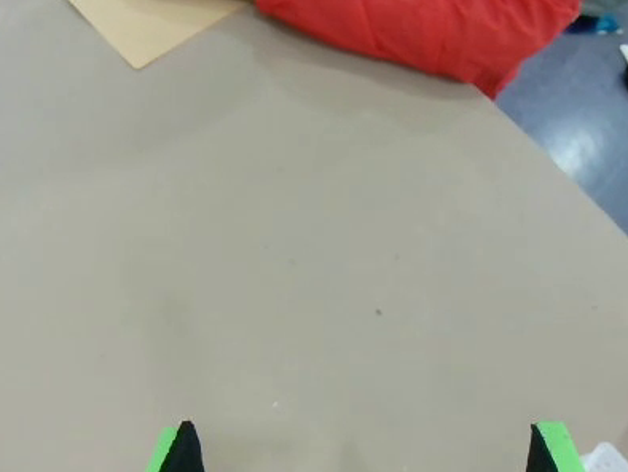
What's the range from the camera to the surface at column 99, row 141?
49.2 cm
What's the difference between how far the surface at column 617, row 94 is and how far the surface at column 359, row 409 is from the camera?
139.4 cm
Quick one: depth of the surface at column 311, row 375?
43.7 cm
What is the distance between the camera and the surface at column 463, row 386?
44.9 cm
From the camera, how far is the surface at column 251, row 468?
40.3 cm
